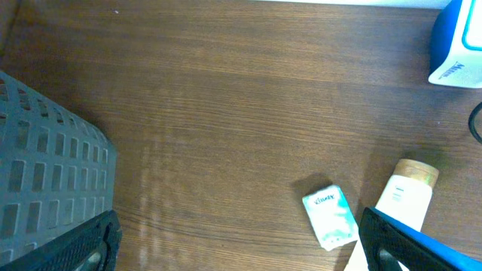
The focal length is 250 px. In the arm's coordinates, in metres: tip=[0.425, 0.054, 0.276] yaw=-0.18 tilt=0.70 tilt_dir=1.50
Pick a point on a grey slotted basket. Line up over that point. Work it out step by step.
Grey slotted basket: at (59, 155)
Where the gripper would land: (256, 203)
Gap right in the image ≈ -0.209 m
Gap up in the image ≈ 0.050 m
Image right, in the arm's axes = (cos(yaw), sin(yaw)) = (cos(-0.18), sin(-0.18)) = (0.984, -0.179)
Image up, in the arm's axes = (-sin(yaw), cos(yaw)) = (0.179, 0.984)
Move = gap right × image right + gap up × image up = -0.209 × (0.984, -0.179) + 0.050 × (0.179, 0.984) = (-0.197, 0.087) m
Target = tip + move = (0.425, 0.054) + (-0.197, 0.087) = (0.228, 0.141) m
Distance to move = √((-0.197)² + 0.087²) = 0.215 m
Lined up to begin with (within 0.02 m)? 0.215 ≥ 0.02, so no
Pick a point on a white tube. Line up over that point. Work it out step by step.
White tube: at (404, 200)
Where the gripper would land: (256, 203)
Gap right in the image ≈ 0.194 m
Gap up in the image ≈ 0.007 m
Image right, in the arm's axes = (cos(yaw), sin(yaw)) = (cos(-0.18), sin(-0.18)) = (0.984, -0.179)
Image up, in the arm's axes = (-sin(yaw), cos(yaw)) = (0.179, 0.984)
Move = gap right × image right + gap up × image up = 0.194 × (0.984, -0.179) + 0.007 × (0.179, 0.984) = (0.192, -0.028) m
Target = tip + move = (0.425, 0.054) + (0.192, -0.028) = (0.617, 0.026) m
Distance to move = √(0.192² + (-0.028)²) = 0.194 m
Lined up to begin with (within 0.02 m)? 0.194 ≥ 0.02, so no
